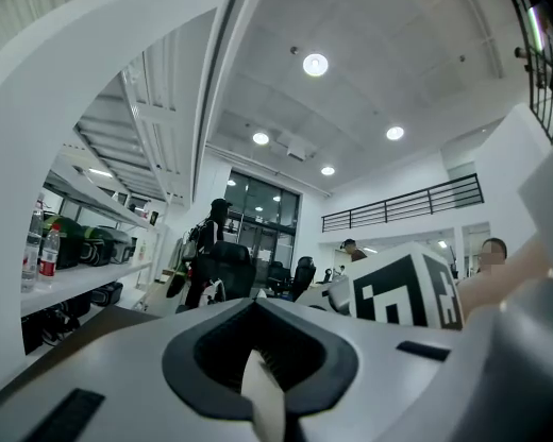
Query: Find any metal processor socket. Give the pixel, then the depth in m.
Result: not in frame
Query: How far is the railed balcony at [400, 206] from me, looking through this camera?
Result: about 4.74 m
Query: please estimate depth for the spot at [250, 177]
Result: about 6.62 m
Query: what's the real distance the spot at [361, 193] to the spot at [275, 230]
Result: about 3.81 m
